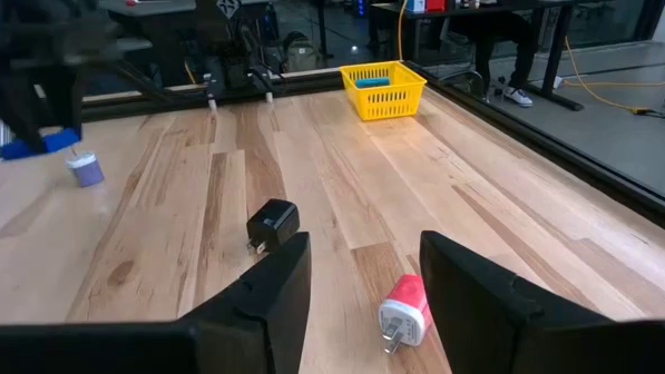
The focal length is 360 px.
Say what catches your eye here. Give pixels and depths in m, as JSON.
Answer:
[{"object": "red-and-white plug", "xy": [403, 309], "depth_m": 0.221}, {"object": "black adapter", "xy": [271, 223], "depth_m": 0.312}]

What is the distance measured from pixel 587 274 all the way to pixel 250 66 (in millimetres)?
631

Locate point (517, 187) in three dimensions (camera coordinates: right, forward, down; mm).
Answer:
(203, 391, 1)

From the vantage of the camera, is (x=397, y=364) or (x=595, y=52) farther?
(x=595, y=52)

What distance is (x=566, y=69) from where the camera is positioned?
4.21m

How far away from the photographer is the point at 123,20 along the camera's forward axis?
1179 millimetres

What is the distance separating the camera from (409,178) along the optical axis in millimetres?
425

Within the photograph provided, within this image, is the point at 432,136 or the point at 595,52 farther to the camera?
the point at 595,52

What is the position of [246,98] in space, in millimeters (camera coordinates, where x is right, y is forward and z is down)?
(-179, 750, -185)

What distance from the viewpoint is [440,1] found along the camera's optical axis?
272.4 centimetres

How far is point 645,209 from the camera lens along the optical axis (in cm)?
33.8

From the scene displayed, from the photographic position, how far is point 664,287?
261 mm

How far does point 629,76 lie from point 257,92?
476.6 centimetres

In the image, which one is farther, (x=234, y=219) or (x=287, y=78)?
(x=287, y=78)

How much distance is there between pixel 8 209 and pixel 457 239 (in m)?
0.51

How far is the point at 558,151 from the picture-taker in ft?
1.42

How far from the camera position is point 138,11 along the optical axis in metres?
1.14

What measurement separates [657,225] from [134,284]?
1.540 feet
